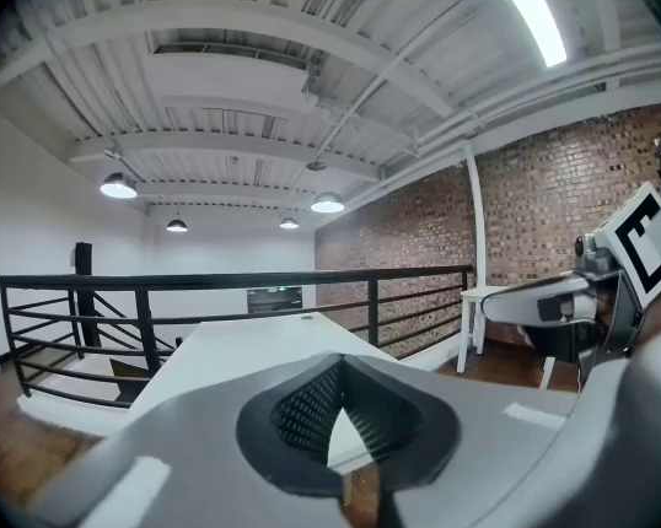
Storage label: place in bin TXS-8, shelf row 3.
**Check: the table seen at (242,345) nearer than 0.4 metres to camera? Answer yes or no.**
No

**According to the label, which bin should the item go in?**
The item should go in bin TXS-8.

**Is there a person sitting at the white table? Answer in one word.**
No

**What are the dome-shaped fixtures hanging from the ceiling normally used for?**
Lighting the room

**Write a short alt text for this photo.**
A wide-angle view from a gripper shows a white table beside a black railing in a room with a brick wall.

